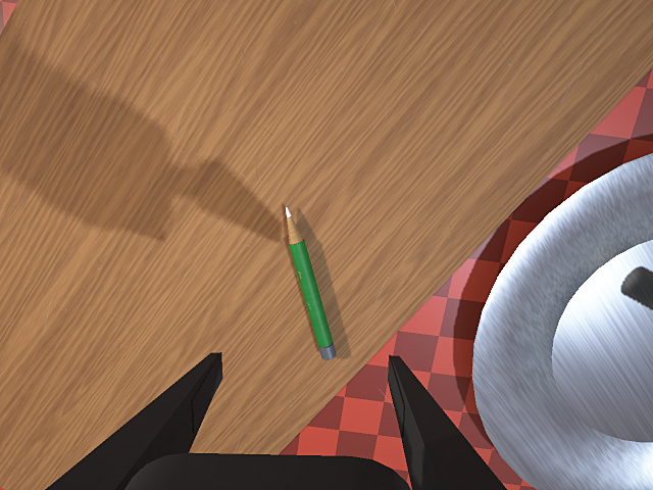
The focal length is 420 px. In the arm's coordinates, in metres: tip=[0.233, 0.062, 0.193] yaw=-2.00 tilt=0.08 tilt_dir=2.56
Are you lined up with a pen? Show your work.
Pen: pixel (310, 290)
Where the gripper would land: (318, 276)
Error right in the picture ~ -0.004 m
Error up in the picture ~ -0.005 m
Picture right, in the arm's axes = (cos(yaw), sin(yaw)) = (cos(-2.00), sin(-2.00)) = (-0.416, -0.909)
Picture up, in the arm's axes = (-sin(yaw), cos(yaw)) = (0.909, -0.416)
Move = error right * picture right + error up * picture up = -0.004 * (-0.416, -0.909) + (-0.005) * (0.909, -0.416) = (-0.003, 0.006) m
Target = tip + move = (0.233, 0.062) + (-0.003, 0.006) = (0.230, 0.068) m
Length of the move = sqrt((-0.003)**2 + 0.006**2) = 0.007 m
Lined up (within 0.02 m)? 0.007 < 0.02, so yes
